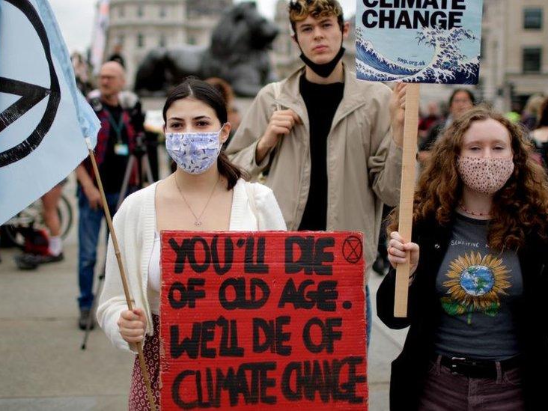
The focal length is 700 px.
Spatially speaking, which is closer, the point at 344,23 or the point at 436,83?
the point at 436,83

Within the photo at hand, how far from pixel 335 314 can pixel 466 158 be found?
0.79 metres

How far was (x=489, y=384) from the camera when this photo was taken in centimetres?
247

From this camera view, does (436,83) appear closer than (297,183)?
Yes

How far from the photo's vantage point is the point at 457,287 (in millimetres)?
2500

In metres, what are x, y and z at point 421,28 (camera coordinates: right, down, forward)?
(0.50, -0.60, 2.38)

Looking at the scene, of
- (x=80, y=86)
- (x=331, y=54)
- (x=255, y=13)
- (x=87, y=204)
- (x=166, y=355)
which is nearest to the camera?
(x=166, y=355)

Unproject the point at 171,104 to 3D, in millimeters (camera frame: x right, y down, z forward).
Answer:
(-392, -385, 2698)

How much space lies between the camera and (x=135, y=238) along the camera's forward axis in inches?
102

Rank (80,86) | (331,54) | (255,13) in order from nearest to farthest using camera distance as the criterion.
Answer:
(331,54)
(80,86)
(255,13)

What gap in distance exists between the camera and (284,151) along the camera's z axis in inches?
140

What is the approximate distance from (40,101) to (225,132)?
27.2 inches

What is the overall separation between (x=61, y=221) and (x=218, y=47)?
15457 millimetres

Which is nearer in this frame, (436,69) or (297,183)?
(436,69)

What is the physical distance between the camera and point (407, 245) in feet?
7.65

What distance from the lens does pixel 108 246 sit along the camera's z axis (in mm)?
2925

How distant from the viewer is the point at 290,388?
7.28 ft

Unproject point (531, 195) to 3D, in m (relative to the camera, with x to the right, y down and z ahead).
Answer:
(0.97, -0.04, 2.60)

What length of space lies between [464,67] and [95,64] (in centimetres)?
1534

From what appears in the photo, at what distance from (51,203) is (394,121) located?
574 cm

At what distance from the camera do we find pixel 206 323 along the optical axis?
2.23 m

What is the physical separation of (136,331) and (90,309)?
344 centimetres

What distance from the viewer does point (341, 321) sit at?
2257 millimetres
